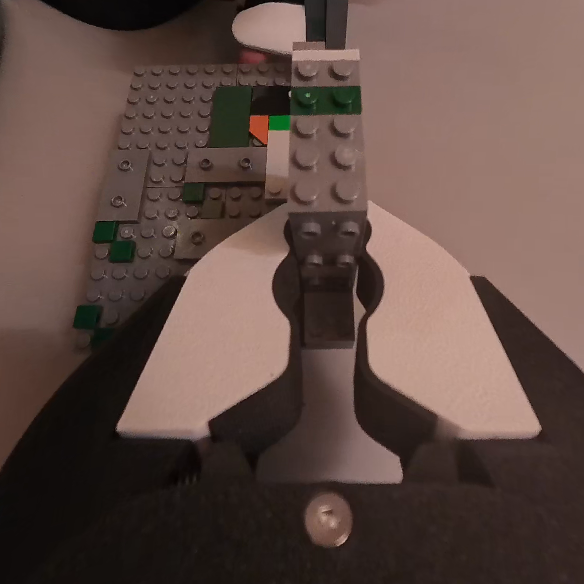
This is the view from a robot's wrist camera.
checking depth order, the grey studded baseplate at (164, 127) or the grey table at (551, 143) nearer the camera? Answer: grey studded baseplate
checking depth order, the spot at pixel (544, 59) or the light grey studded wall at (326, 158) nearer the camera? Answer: light grey studded wall at (326, 158)
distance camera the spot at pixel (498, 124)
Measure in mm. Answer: 227
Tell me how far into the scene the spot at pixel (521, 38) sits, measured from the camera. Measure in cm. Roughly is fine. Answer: 25
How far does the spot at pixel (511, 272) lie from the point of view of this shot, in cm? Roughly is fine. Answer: 20
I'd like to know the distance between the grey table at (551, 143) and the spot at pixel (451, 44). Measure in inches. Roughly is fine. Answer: 4
